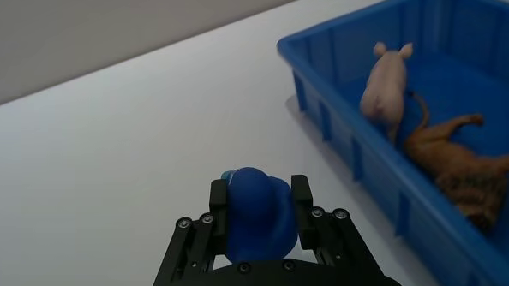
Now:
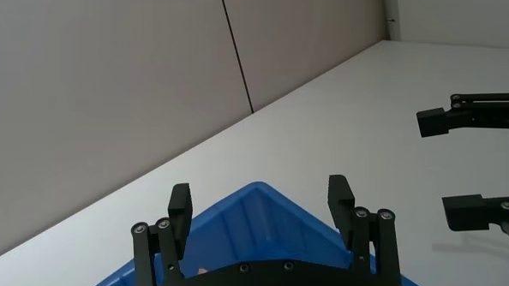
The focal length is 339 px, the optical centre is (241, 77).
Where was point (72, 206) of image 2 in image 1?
[227, 14]
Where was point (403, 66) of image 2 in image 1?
out of view
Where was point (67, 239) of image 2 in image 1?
[226, 34]
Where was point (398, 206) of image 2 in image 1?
out of view
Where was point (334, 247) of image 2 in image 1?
out of view
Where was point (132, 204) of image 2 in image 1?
[282, 18]
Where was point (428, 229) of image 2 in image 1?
out of view
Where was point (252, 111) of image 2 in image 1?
out of view
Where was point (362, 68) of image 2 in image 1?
out of view
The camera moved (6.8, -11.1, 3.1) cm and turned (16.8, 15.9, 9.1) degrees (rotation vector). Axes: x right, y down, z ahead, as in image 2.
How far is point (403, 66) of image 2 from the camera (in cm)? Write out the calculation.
In image 1: out of view, so can't triangulate
Depth ≈ 65.5 cm
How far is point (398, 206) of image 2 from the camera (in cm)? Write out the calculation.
In image 1: out of view, so can't triangulate
Depth ≈ 35.1 cm
